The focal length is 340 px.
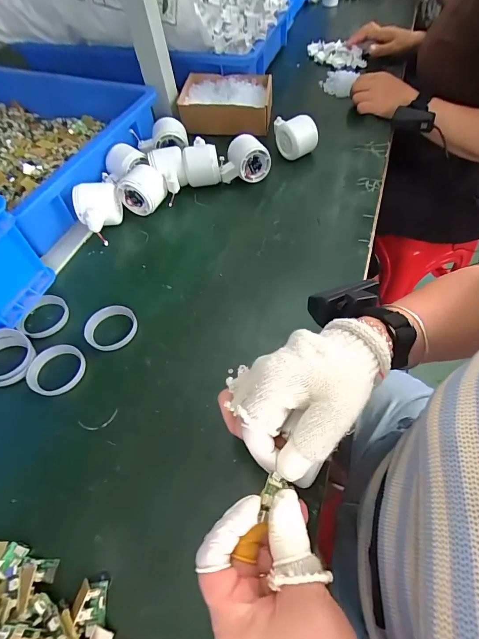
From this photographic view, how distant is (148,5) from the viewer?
587mm

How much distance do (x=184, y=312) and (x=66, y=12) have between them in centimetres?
74.4

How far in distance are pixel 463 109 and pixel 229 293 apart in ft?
1.787

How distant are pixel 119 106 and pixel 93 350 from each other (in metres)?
0.547

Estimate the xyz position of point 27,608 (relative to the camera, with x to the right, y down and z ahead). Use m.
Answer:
(-0.161, 0.224, 0.276)

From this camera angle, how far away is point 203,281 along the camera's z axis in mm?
474

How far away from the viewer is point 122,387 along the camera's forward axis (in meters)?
0.391

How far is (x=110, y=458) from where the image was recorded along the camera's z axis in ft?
1.145

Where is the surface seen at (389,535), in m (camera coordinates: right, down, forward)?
(0.138, 0.198, 0.295)

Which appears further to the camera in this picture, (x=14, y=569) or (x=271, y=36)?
(x=271, y=36)

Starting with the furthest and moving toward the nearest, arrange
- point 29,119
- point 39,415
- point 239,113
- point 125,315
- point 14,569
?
1. point 29,119
2. point 239,113
3. point 125,315
4. point 39,415
5. point 14,569

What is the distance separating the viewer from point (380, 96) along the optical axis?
0.658 m

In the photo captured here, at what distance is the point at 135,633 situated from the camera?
0.264 meters

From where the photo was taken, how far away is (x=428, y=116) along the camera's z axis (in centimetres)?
59.0

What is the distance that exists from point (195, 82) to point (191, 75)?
0.63 inches

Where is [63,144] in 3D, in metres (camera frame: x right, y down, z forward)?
(-0.317, -0.319, 0.671)

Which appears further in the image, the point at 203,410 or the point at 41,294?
the point at 41,294

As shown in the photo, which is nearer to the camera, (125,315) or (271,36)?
(125,315)

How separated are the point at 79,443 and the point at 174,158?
431 mm

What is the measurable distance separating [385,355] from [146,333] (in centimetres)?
28.7

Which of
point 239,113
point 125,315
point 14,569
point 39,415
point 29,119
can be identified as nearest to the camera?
point 14,569

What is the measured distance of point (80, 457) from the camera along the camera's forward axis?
0.352 meters

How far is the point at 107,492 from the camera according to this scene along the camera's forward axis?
329 mm
